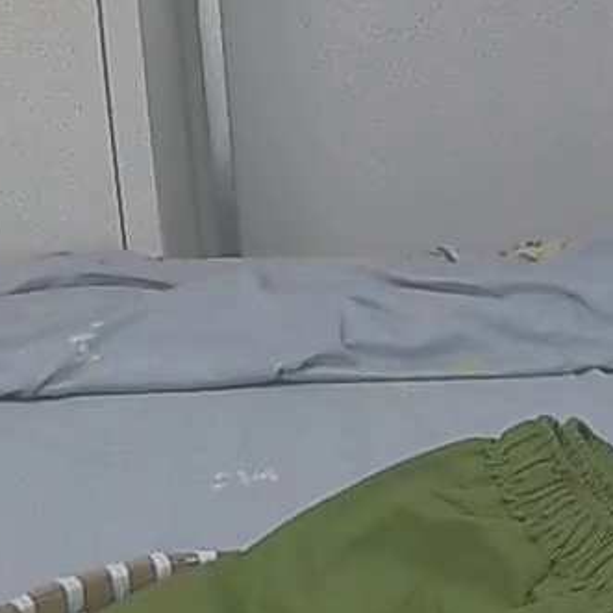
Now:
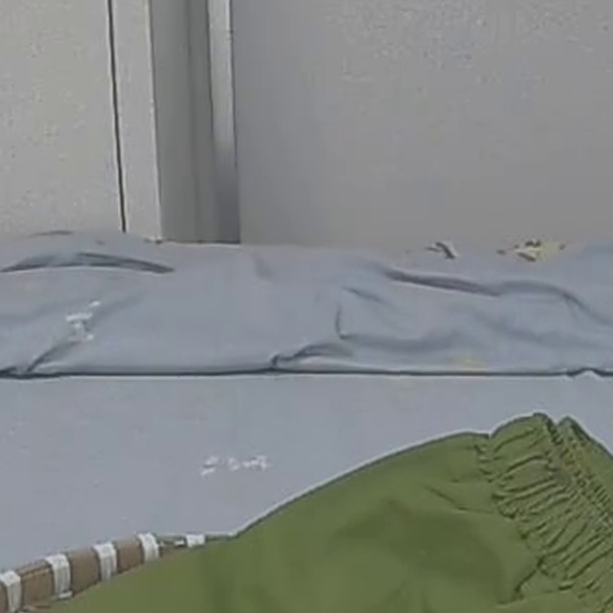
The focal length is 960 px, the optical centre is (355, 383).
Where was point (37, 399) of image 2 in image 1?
[45, 421]
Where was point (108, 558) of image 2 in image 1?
[121, 578]
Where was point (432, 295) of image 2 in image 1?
[434, 300]
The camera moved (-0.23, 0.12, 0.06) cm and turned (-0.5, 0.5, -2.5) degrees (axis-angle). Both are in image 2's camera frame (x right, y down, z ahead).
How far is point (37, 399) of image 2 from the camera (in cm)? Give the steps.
Match in image 1: (45, 421)
Lens distortion: too large to triangulate
Estimated depth ≈ 85.8 cm
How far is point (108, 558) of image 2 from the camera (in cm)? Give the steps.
Match in image 1: (121, 578)
Lens distortion: small
Without the rotation = (121, 578) rotated by (0.5, -0.5, 2.5) degrees = (104, 559)
Disparity in x = 104 − 108 = -4 px, too small to triangulate
Estimated depth ≈ 41.9 cm
